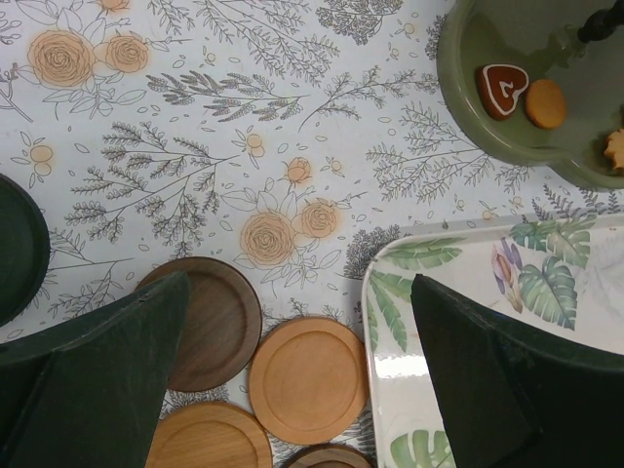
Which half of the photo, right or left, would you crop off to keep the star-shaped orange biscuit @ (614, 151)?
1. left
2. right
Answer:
1
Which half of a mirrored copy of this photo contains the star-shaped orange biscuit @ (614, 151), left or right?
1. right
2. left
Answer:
2
